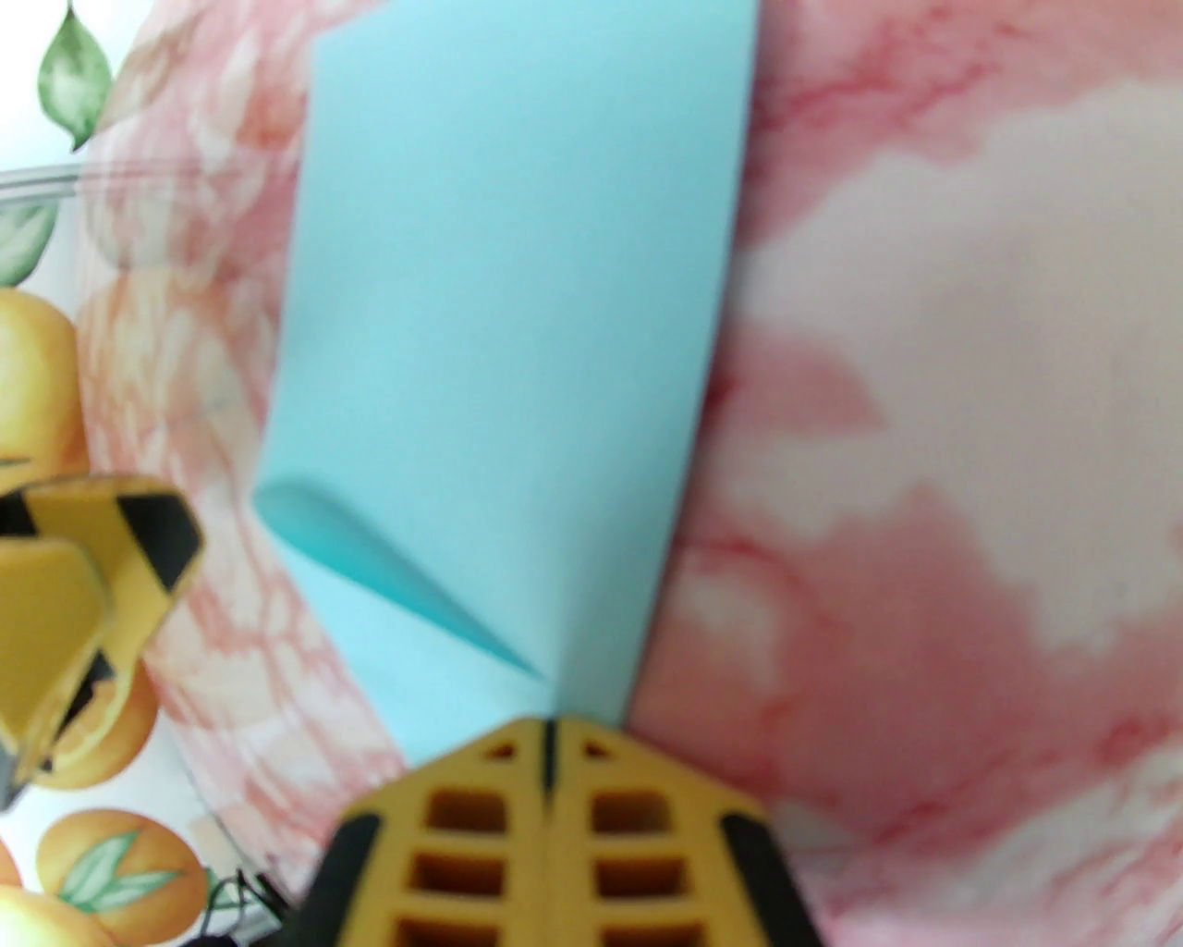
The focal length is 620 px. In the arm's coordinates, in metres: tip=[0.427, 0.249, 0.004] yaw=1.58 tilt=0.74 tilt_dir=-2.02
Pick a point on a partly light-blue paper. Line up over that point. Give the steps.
Partly light-blue paper: at (519, 178)
Spot straight below the gripper: (585, 750)
Gap right in the image ~ -0.006 m
Gap up in the image ~ 0.086 m
Image right, in the arm's axes = (cos(yaw), sin(yaw)) = (cos(1.58), sin(1.58)) = (-0.009, 1.000)
Image up, in the arm's axes = (-sin(yaw), cos(yaw)) = (-1.000, -0.009)
Move = gap right * image right + gap up * image up = -0.006 * (-0.009, 1.000) + 0.086 * (-1.000, -0.009) = (-0.086, -0.007) m
Target = tip + move = (0.427, 0.249) + (-0.086, -0.007) = (0.341, 0.242) m
Length of the move = sqrt((-0.086)**2 + (-0.007)**2) = 0.086 m
Lined up already (within 0.02 m)? 0.086 >= 0.02, so no
